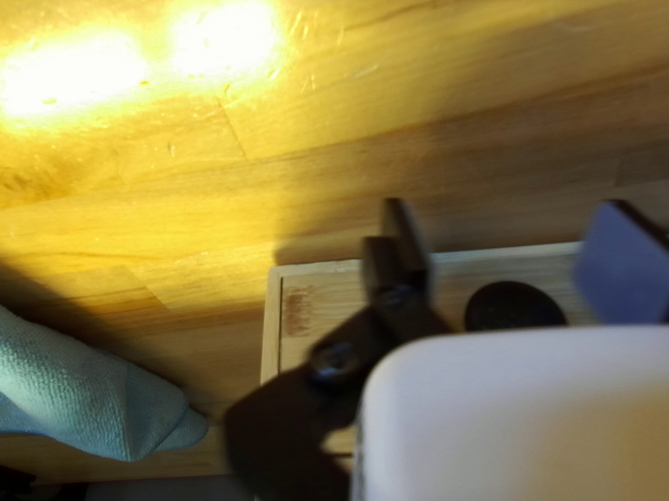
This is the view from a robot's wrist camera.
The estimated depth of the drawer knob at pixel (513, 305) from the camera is 159 millimetres.
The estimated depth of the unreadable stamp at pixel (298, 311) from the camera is 191 millimetres.
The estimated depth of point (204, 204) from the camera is 177 millimetres.
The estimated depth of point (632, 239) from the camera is 134 millimetres.
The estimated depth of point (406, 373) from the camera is 74 millimetres.
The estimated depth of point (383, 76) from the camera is 138 millimetres.
